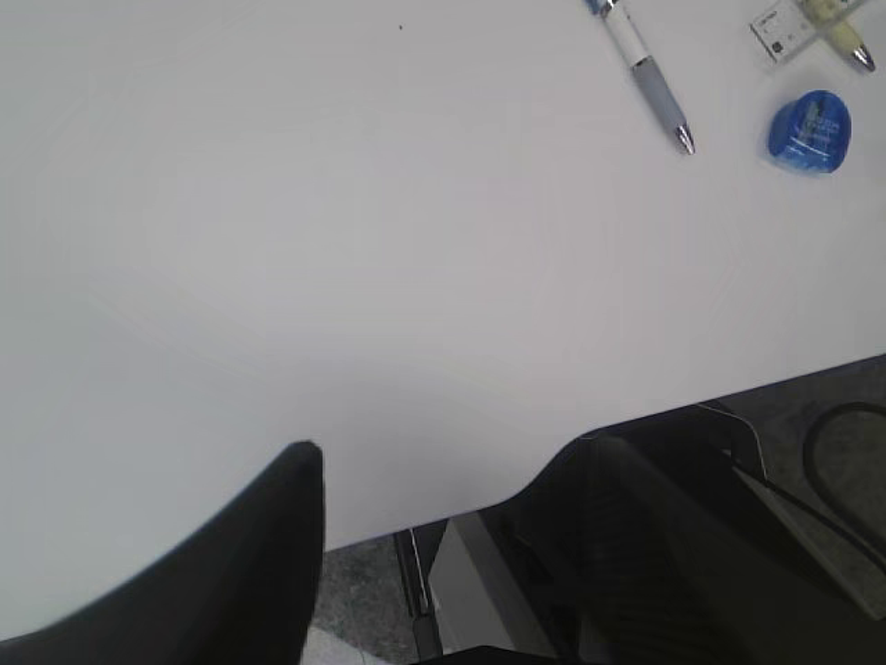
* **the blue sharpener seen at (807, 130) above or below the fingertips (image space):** above
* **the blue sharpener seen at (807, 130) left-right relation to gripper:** right
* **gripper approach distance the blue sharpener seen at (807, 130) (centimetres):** 27
